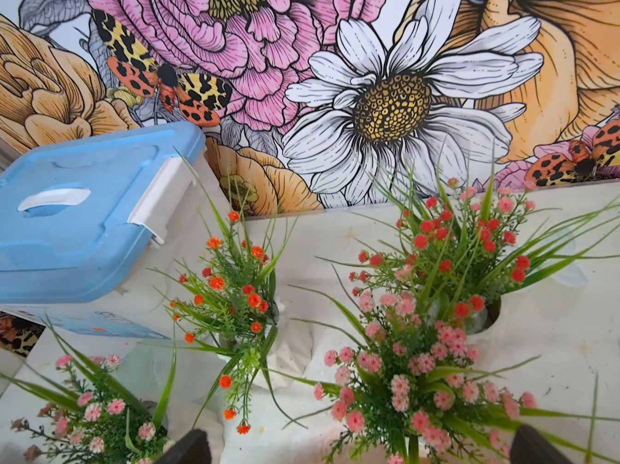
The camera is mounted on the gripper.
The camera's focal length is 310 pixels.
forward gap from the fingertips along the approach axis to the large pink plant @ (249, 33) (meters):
0.346
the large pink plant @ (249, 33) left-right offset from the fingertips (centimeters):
12.1 left
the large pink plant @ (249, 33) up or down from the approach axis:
up
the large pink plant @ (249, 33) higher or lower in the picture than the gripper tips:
higher
